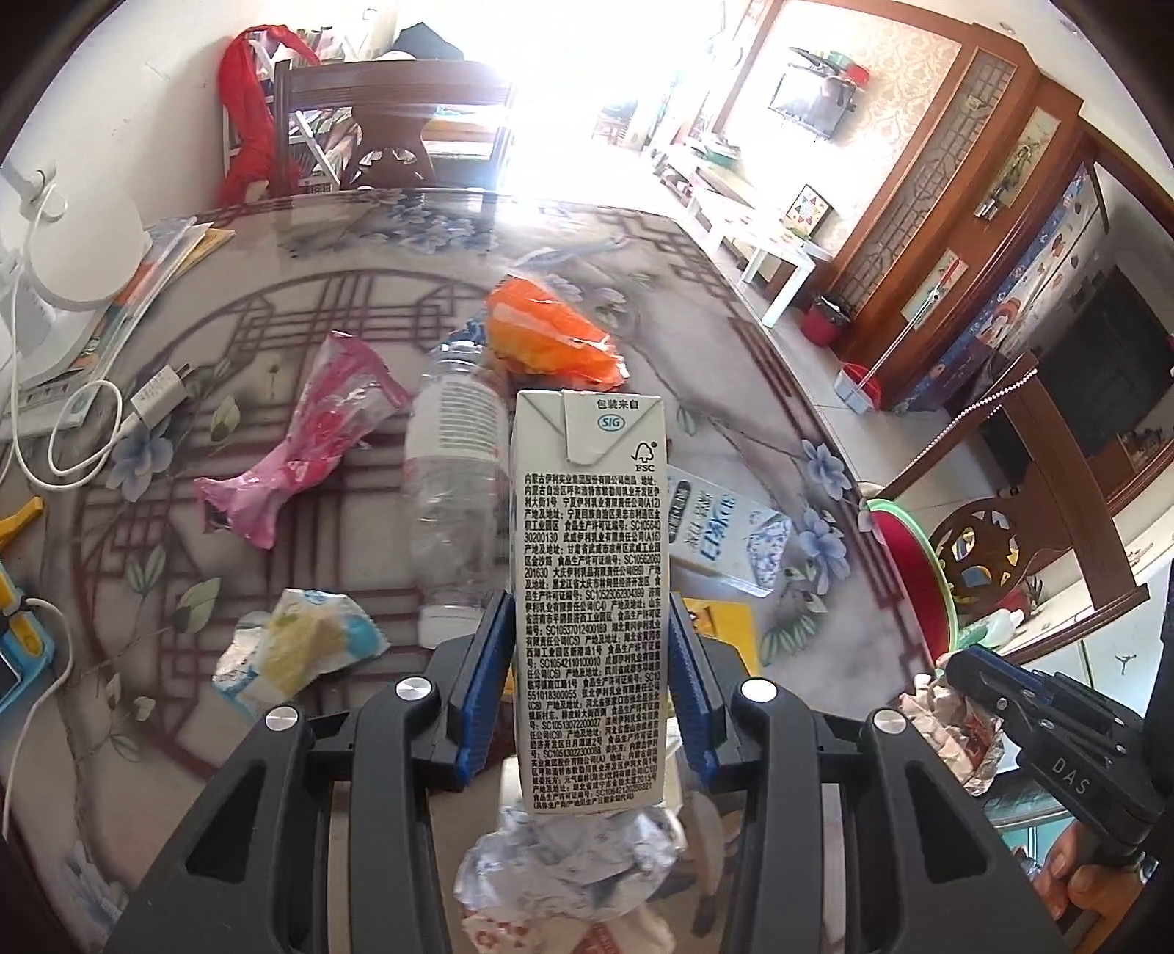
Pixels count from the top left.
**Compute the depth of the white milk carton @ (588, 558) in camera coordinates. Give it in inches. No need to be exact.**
About 4 in.

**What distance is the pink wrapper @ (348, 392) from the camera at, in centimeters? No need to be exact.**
About 24 cm.

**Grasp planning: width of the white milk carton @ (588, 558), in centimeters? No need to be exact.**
About 4 cm.

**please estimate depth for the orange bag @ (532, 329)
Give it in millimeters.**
About 280 mm.

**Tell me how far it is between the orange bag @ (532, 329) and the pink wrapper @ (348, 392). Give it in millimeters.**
About 124 mm.

